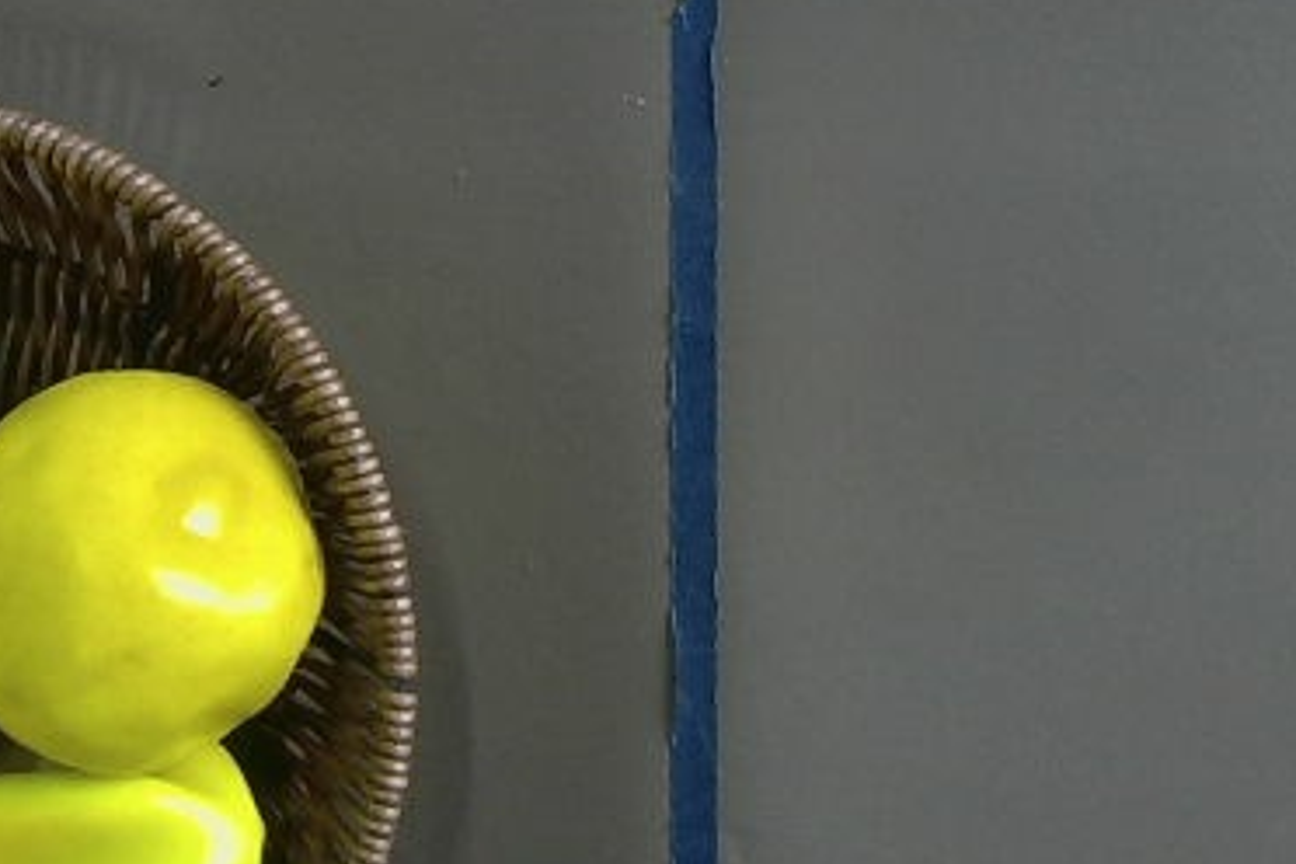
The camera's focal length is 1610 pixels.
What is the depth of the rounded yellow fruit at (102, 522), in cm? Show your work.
True size: about 7.4 cm
Opposite edges: (38, 394), (211, 740)
Size in pixels = sqrt((211 - 38)^2 + (740 - 394)^2) = 387 px
Depth = focal length * true size / size in pixels = 1610 * 7.4 / 387 = 30.8 cm
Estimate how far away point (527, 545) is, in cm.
35.7
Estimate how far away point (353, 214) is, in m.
0.36
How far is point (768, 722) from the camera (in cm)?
35.1
